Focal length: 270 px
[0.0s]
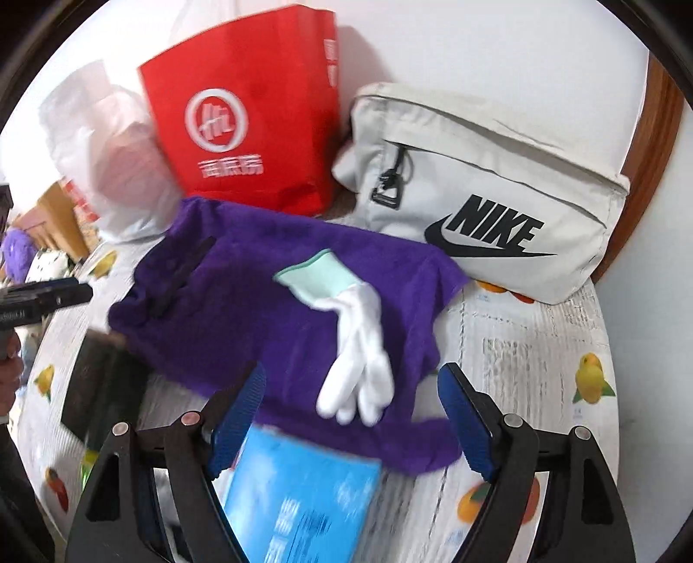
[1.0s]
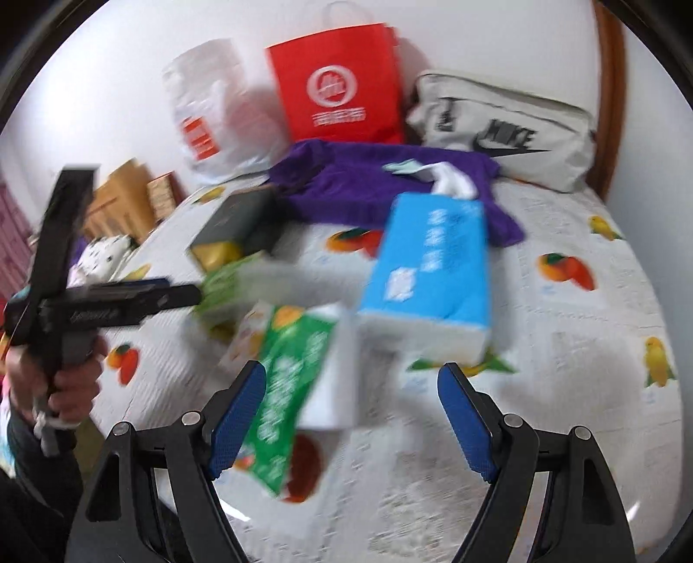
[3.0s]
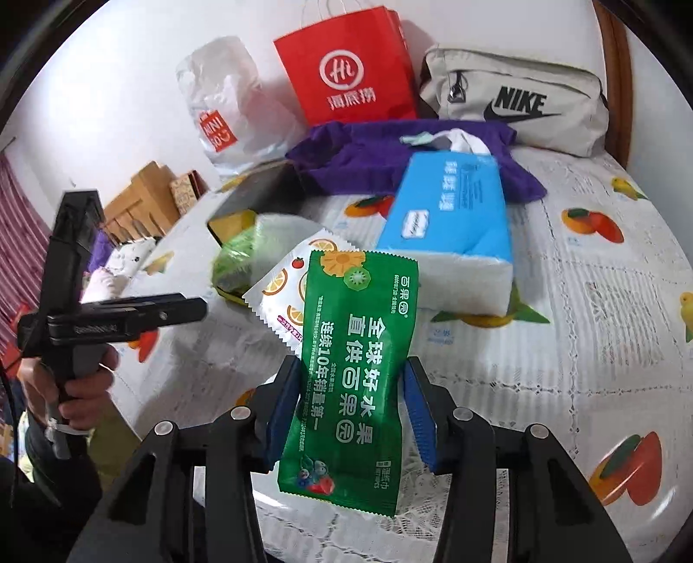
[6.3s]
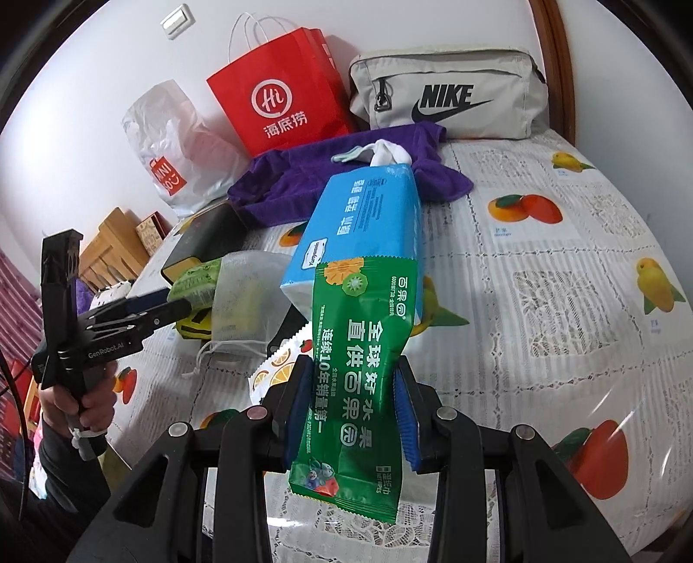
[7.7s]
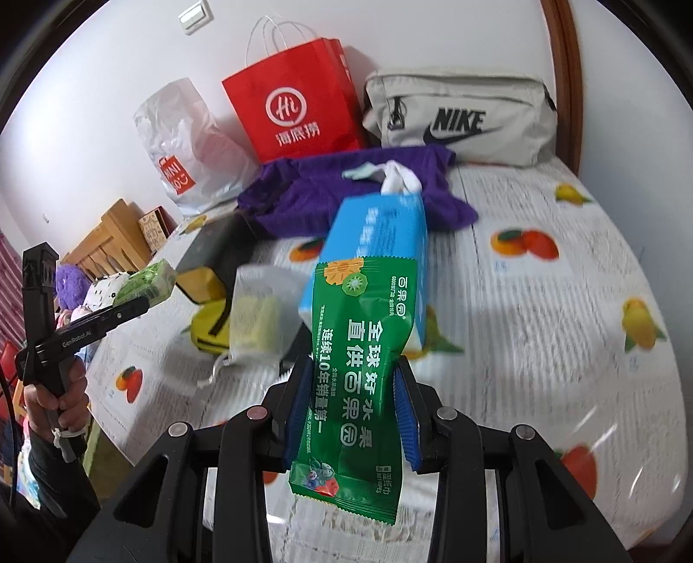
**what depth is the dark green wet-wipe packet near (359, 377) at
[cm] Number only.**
11

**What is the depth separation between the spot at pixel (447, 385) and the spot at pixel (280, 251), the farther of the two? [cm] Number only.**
17

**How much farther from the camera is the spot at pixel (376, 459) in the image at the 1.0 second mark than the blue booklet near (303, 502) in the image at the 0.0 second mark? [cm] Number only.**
4

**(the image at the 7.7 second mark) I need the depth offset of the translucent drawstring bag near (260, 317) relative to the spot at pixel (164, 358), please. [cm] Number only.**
-5

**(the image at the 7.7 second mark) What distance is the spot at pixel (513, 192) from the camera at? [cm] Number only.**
31

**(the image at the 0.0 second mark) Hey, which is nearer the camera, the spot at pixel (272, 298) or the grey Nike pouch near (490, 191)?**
grey Nike pouch near (490, 191)

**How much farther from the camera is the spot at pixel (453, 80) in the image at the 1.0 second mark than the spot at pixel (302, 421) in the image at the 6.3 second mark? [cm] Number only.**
23

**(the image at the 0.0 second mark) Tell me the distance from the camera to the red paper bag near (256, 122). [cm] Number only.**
23

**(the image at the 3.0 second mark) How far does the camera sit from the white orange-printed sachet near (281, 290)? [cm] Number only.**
13

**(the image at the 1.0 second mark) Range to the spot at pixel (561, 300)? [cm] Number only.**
21

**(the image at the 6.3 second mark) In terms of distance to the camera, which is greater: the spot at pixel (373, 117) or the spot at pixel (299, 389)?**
spot at pixel (373, 117)

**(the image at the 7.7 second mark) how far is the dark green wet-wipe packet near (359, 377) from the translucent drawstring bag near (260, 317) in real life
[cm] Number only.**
15

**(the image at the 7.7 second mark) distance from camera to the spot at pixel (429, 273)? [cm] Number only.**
26

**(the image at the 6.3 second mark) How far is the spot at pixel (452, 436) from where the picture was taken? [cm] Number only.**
6

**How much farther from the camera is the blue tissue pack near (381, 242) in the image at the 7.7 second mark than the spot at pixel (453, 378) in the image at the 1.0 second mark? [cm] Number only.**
12

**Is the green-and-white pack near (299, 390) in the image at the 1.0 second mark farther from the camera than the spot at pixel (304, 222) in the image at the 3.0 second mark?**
no

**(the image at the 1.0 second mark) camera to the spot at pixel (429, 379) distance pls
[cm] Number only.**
19

